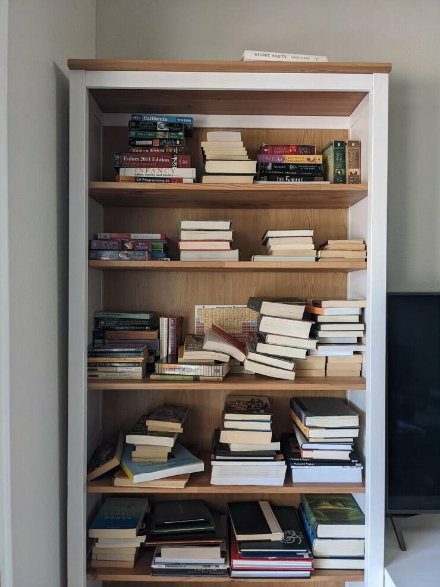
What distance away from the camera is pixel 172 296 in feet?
5.73

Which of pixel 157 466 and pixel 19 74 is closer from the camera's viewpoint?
pixel 19 74

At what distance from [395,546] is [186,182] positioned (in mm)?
1395

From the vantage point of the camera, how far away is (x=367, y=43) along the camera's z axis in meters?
1.78

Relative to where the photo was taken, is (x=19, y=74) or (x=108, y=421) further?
(x=108, y=421)

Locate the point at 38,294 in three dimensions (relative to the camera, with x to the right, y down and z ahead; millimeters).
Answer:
(-506, 3, 1282)

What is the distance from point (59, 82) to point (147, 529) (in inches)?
57.8

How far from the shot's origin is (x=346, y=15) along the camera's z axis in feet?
5.85

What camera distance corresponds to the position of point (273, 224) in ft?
5.72

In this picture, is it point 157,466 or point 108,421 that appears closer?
point 157,466

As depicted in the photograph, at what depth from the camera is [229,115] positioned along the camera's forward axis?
1693 mm

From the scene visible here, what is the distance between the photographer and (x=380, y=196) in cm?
144

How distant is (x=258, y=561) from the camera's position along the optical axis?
4.73 ft

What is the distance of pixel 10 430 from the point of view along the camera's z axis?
1106 mm

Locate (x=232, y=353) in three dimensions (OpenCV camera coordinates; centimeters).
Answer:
(4, 20, 150)

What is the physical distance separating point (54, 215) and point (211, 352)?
0.65 metres

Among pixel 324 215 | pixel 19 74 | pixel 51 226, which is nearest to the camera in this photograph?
pixel 19 74

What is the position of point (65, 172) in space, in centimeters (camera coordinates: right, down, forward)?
(-51, -40, 151)

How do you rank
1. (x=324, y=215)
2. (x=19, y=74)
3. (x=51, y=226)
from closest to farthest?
1. (x=19, y=74)
2. (x=51, y=226)
3. (x=324, y=215)

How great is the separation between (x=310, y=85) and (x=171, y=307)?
2.94ft

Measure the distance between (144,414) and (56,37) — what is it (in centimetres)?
129

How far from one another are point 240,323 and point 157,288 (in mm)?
341

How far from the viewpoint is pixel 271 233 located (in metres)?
1.53
